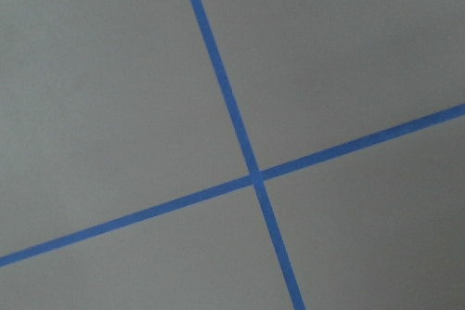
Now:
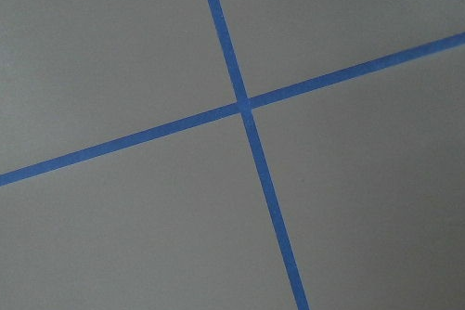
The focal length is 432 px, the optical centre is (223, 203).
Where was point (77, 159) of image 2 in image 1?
[109, 228]
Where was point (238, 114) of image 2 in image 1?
[252, 186]
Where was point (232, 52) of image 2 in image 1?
[245, 128]
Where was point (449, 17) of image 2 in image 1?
[458, 85]
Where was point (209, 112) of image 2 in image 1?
[225, 185]
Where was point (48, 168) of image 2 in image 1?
[85, 237]
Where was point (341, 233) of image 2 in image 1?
[353, 298]
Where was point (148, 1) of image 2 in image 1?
[167, 84]
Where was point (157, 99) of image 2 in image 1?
[177, 174]
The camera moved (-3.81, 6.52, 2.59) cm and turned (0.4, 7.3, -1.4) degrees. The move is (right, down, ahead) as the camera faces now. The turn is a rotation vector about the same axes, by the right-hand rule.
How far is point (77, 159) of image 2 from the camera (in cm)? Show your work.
Match in image 1: (109, 228)
Lens distortion: small
With the camera's turn undone = (109, 228) rotated by (-0.4, -7.3, 1.4) degrees = (47, 229)
Shift in y = 229 - 159 = 70 px
Pixels from centre = 229 - 203 = 26 px
Depth = (focal length · move down - pixels from centre · move ahead) / shift = (432 · 6.52 - 26 · 2.59) / 70 = (2816.64 - 67.34) / 70 = 2749.3 / 70 = 39.3 cm
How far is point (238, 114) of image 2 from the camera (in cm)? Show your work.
Match in image 1: (252, 186)
Lens distortion: small
With the camera's turn undone = (252, 186) rotated by (-0.4, -7.3, 1.4) degrees = (197, 189)
Shift in y = 189 - 114 = 75 px
Pixels from centre = 189 - 203 = -14 px
Depth = (focal length · move down - pixels from centre · move ahead) / shift = (432 · 6.52 - (-14) · 2.59) / 75 = (2816.64 - (-36.26)) / 75 = 2852.9 / 75 = 38.0 cm
